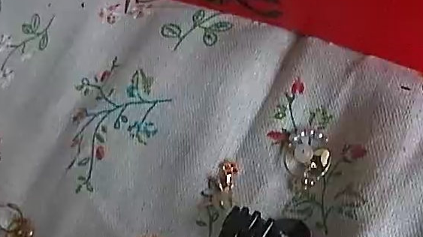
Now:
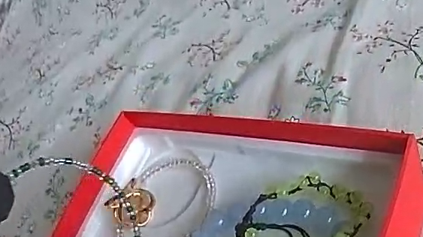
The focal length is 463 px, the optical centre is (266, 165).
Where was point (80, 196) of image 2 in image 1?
out of view
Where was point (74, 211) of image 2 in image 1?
out of view
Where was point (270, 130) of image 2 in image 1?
out of view
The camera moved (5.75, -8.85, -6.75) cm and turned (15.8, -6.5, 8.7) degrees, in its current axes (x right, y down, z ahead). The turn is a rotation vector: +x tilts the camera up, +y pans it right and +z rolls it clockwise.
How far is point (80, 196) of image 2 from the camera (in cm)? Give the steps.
Same point in image 1: out of view, so can't triangulate
Depth by eye ≈ 25.3 cm
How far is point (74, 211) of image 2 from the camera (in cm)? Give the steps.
Same point in image 1: out of view, so can't triangulate
Depth by eye ≈ 25.0 cm
